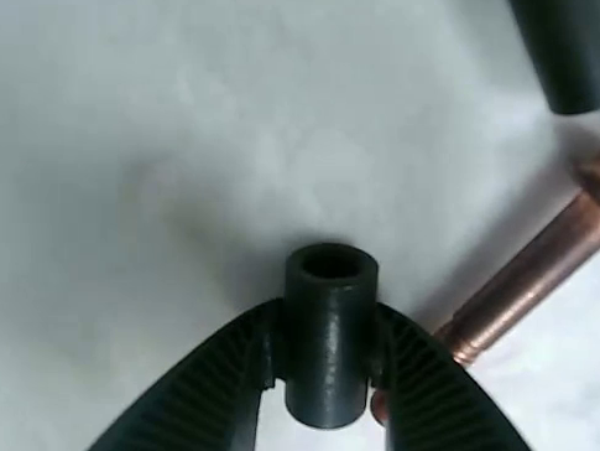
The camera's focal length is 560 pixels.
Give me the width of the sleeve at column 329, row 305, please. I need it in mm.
21 millimetres.
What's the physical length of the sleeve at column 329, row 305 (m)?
0.045 metres.
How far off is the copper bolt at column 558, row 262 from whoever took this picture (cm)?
12.8 centimetres.
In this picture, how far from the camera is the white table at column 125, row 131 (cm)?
13.6 centimetres.
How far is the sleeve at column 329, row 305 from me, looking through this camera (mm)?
121 millimetres.
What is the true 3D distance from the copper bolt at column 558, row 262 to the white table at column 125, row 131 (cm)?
10.7 centimetres.
